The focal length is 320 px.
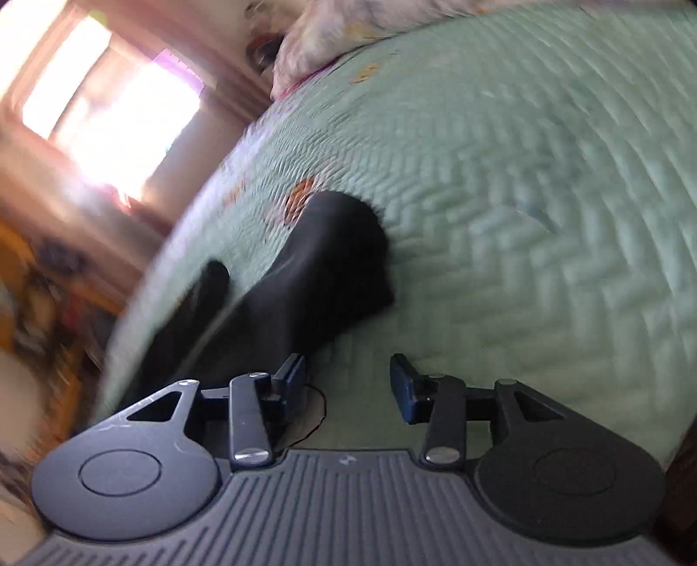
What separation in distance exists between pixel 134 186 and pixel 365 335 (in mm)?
2600

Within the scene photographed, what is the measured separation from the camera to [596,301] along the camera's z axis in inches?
3.80

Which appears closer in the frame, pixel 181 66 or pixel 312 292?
pixel 312 292

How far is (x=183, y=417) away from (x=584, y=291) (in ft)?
0.455

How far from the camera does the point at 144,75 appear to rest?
69.51 inches

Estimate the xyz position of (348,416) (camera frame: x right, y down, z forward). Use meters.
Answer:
(0.000, 0.067, 0.154)

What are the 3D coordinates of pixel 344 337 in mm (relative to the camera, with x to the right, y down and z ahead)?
(-3, 32, 186)

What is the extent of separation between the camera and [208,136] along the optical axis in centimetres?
211.1

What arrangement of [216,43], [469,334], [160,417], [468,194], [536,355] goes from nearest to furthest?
[160,417]
[536,355]
[469,334]
[468,194]
[216,43]

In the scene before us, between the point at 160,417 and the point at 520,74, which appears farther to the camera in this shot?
the point at 520,74

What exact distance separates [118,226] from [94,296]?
55.9cm

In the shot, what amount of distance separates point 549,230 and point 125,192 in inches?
105.96

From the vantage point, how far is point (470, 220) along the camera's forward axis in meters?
0.169

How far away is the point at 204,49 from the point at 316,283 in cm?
259.0

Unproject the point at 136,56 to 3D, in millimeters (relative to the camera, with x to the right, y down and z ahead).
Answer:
(-1596, -1699, 1588)

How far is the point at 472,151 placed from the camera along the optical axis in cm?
19.7

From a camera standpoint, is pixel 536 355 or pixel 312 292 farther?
pixel 312 292

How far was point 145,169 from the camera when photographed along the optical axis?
202.4 centimetres

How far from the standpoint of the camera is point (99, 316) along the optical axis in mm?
1878

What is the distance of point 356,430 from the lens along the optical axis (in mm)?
146

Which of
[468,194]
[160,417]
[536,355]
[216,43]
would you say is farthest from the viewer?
[216,43]

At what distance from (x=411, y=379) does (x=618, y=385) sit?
76mm

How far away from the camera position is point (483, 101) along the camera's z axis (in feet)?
0.714
